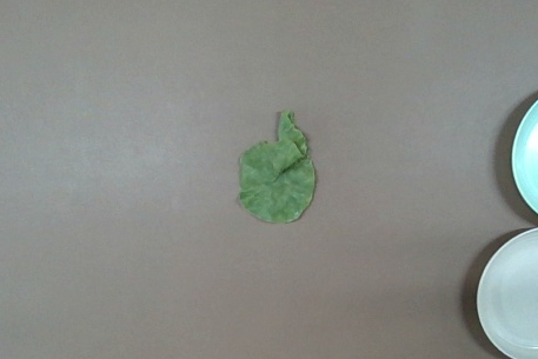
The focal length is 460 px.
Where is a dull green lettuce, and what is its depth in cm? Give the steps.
Location: (278, 178)
Edges: (240, 166), (312, 166)
Size in pixels = 312 - 240 = 72 px
Actual size ≈ 9.8 cm
Depth = focal length * actual size / size in pixels = 460 * 9.8 / 72 = 62.6 cm
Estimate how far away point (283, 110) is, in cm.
61.9
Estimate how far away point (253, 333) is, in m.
0.66
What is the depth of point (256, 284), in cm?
65.0
